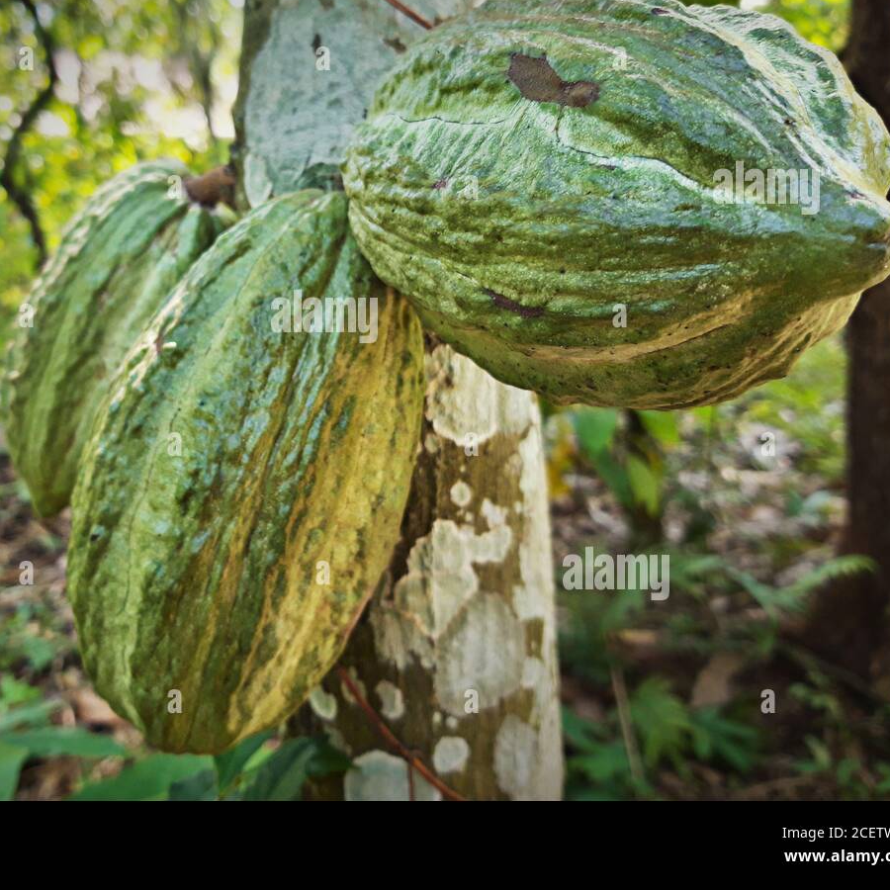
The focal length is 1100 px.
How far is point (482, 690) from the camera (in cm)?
40.7
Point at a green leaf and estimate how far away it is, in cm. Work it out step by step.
Pixel: (145, 778)
Edges: (71, 799), (212, 759)
Apparent span = √((212 − 71)² + (799 − 759)²) = 147 px
Real span ≈ 6.7 cm
Distance from the camera = focal length × real span / apparent span = 1100 × 6.7 / 147 = 50.1 cm
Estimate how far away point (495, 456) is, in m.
0.403
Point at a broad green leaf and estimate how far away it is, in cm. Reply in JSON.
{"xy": [63, 743], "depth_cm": 53.1}
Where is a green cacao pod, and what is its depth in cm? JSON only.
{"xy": [625, 196], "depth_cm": 28.0}
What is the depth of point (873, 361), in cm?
69.9
